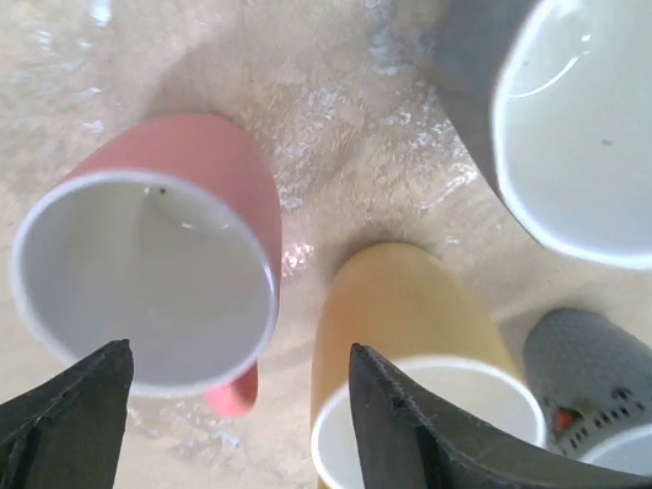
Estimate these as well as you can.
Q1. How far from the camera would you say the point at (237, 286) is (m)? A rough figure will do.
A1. 0.20 meters

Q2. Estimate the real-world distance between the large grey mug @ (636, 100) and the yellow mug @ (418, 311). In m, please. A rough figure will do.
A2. 0.10 meters

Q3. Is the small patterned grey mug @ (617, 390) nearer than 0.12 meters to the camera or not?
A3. nope

